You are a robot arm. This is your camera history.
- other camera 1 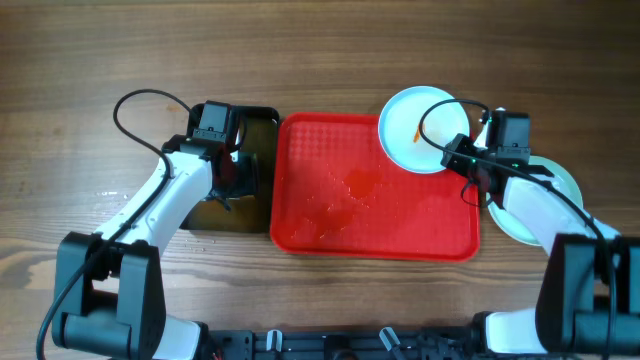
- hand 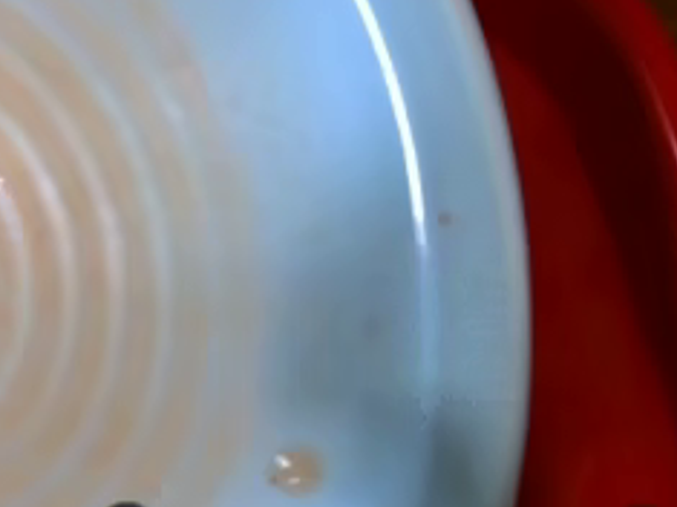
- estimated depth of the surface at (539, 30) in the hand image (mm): 105
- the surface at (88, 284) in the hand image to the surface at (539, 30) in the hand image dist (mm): 64
